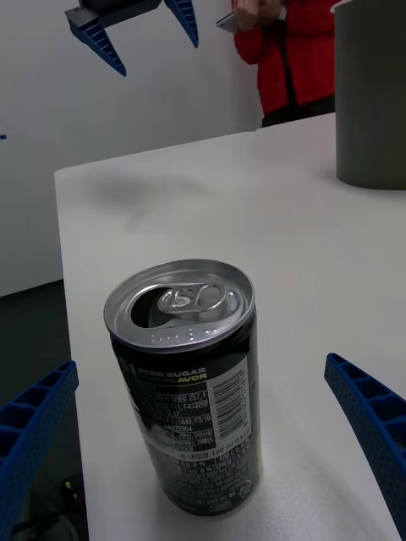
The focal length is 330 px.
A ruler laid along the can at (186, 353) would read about eleven centimetres.
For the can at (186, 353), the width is five centimetres.
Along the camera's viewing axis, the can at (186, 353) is nine centimetres out.
